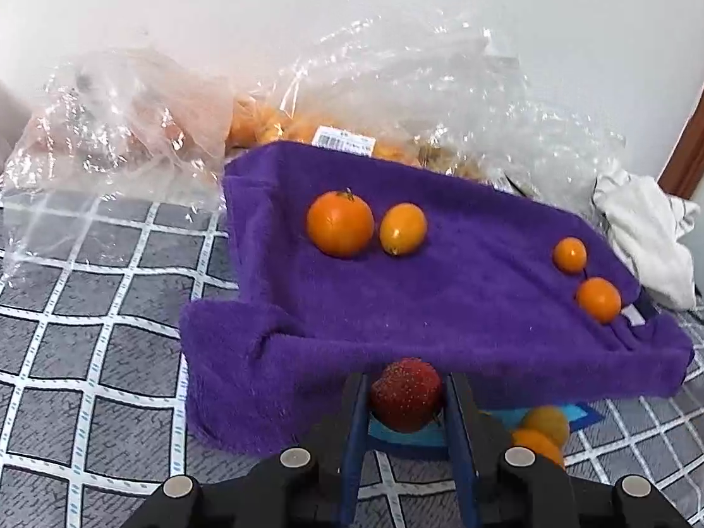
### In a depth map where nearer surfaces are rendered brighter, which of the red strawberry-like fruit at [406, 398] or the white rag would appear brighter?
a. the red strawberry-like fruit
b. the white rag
a

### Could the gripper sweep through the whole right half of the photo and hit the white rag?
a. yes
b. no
a

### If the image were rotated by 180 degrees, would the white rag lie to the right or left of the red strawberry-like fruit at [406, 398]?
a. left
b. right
a

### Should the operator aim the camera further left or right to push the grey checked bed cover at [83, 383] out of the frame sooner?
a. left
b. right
b

